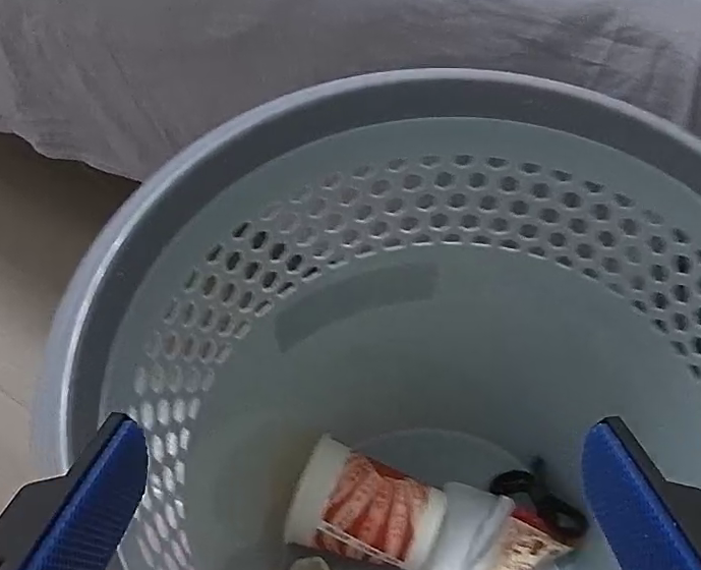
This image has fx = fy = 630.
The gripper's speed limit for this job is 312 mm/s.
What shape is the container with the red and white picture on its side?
Roughly cylindrical
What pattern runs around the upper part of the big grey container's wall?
A band of small honeycomb-like holes runs around it.
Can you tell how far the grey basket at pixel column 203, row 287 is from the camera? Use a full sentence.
From the lens, the grey basket at pixel column 203, row 287 is about 232 mm away.
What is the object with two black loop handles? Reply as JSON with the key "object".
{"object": "scissors"}
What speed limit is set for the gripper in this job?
312 mm/s
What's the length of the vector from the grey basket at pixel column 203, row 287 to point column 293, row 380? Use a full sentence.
As the crow flies, the grey basket at pixel column 203, row 287 to point column 293, row 380 is 101 mm.
